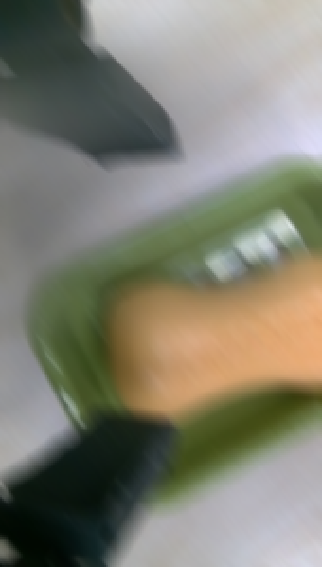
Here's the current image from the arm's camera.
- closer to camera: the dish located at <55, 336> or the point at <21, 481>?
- When the dish located at <55, 336> and the point at <21, 481> are compared by distance to the camera, the closer is the point at <21, 481>.
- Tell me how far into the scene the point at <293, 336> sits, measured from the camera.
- The distance from the camera to the point at <293, 336> is 0.127 m.
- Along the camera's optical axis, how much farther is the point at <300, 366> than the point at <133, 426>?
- Taking the point at <133, 426> as the reference, the point at <300, 366> is farther away by 0.034 m.
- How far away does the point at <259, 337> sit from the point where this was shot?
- In camera coordinates, the point at <259, 337> has a depth of 0.127 m.
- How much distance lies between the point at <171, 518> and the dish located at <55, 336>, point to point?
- Taking depth into account, the point at <171, 518> and the dish located at <55, 336> are 0.105 m apart.
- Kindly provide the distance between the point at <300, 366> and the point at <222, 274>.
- Straight-line distance, the point at <300, 366> to the point at <222, 274>: 0.050 m.
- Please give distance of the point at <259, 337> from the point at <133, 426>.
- The distance separating the point at <259, 337> and the point at <133, 426> is roughly 0.054 m.
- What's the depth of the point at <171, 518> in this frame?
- The distance from the camera to the point at <171, 518> is 0.175 m.
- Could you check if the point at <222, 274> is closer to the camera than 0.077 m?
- nope
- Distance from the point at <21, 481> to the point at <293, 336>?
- In the real scene, the point at <293, 336> and the point at <21, 481> are separated by 0.090 m, point to point.
